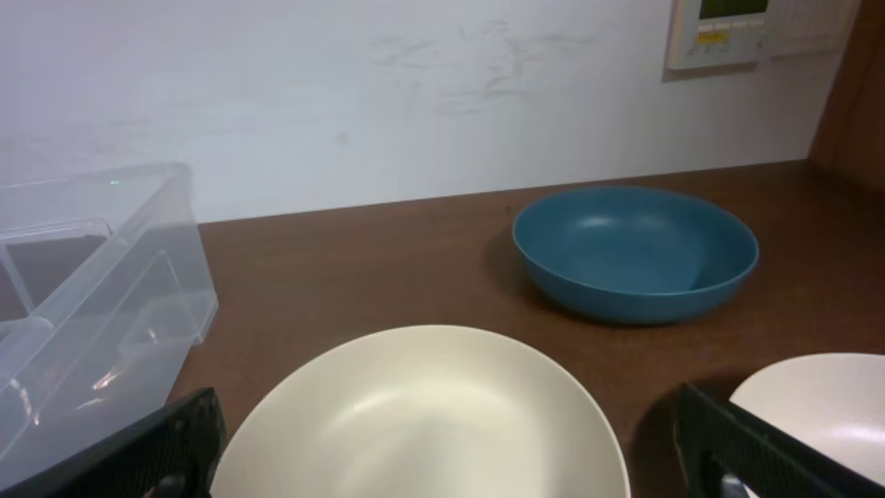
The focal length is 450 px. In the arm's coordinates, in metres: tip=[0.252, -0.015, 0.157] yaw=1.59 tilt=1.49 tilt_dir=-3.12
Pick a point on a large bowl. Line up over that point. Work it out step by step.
Large bowl: pixel (432, 412)
Where the gripper would land: below the picture
Offset right in the picture ~ -0.018 m
Offset up in the picture ~ 0.138 m
Picture right, in the arm's axes = (cos(yaw), sin(yaw)) = (cos(1.59), sin(1.59)) = (-0.019, 1.000)
Picture up, in the arm's axes = (-sin(yaw), cos(yaw)) = (-1.000, -0.019)
Move = offset right * picture right + offset up * picture up = -0.018 * (-0.019, 1.000) + 0.138 * (-1.000, -0.019) = (-0.138, -0.021) m
New position = tip + move = (0.252, -0.015) + (-0.138, -0.021) = (0.114, -0.036) m
Distance to move = sqrt((-0.138)**2 + (-0.021)**2) = 0.140 m
Lined up before the move (within 0.02 m)? 0.140 >= 0.02, so no
